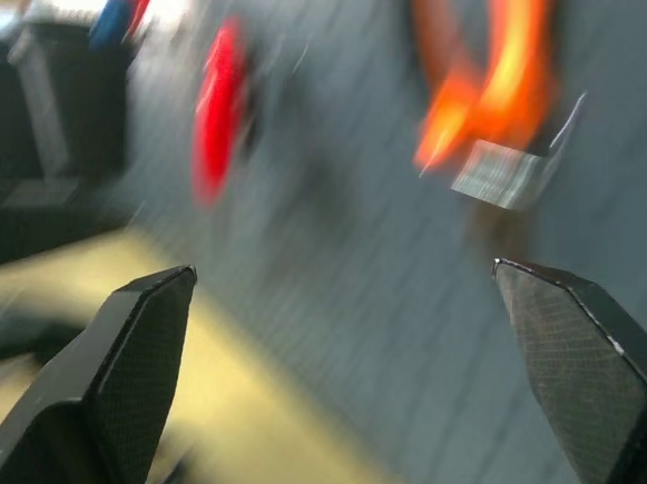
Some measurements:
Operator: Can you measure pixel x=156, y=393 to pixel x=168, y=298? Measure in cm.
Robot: About 1.8 centimeters.
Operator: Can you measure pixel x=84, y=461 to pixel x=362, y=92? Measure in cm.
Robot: About 21.3 centimeters.
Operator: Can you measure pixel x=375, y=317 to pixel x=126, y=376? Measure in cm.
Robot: About 23.2 centimeters.
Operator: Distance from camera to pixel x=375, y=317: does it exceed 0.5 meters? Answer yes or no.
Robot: No.
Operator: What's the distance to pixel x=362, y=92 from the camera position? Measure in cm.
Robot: About 23.4 centimeters.
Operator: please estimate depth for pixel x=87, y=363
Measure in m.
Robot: About 0.064 meters.
